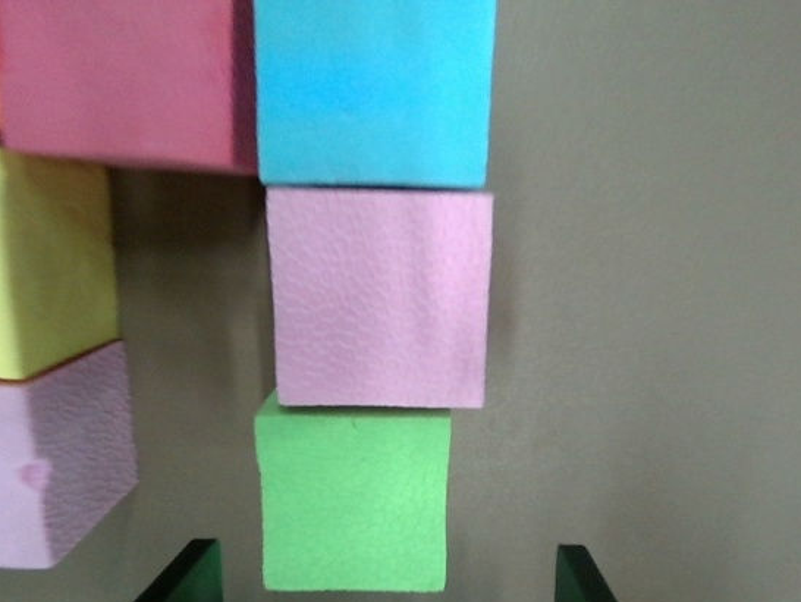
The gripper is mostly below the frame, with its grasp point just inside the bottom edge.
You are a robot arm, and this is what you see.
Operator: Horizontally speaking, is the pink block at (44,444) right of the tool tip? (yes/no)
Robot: No.
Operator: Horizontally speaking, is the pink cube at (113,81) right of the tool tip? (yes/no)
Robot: No.
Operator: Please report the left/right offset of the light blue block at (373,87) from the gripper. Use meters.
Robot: Left 0.003 metres.
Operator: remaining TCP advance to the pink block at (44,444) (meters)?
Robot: 0.007 metres.
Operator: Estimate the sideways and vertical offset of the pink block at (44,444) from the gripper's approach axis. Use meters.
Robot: Left 0.104 metres, up 0.036 metres.
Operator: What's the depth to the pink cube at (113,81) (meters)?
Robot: 0.141 metres.
